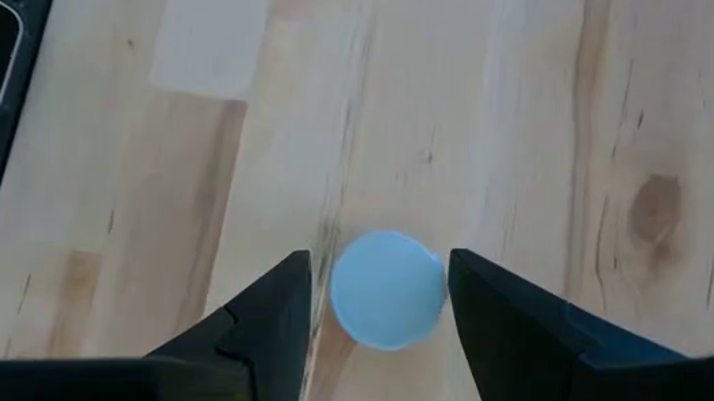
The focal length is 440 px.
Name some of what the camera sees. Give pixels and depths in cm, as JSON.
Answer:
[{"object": "white cap", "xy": [390, 288], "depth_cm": 10.1}]

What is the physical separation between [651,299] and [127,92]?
21.2 centimetres

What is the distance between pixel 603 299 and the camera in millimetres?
156

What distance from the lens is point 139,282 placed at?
0.163 meters

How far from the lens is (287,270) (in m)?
0.091

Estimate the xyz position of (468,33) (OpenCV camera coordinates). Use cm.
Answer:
(4.3, -6.6, 17.1)

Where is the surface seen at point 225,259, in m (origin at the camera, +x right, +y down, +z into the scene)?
(-0.050, 0.022, 0.163)

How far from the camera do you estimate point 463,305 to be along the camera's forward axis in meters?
0.096

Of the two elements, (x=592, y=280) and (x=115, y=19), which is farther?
(x=115, y=19)

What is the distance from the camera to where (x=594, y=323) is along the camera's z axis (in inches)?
2.70

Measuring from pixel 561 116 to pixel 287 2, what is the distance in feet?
0.382

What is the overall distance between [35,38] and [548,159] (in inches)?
8.28

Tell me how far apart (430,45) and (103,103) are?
13.3cm

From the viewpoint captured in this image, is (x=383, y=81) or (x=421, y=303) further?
(x=383, y=81)

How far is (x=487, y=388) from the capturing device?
86 mm

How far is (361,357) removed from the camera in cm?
15.7

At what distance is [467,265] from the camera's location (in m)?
0.095

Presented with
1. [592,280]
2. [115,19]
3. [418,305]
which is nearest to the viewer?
[418,305]
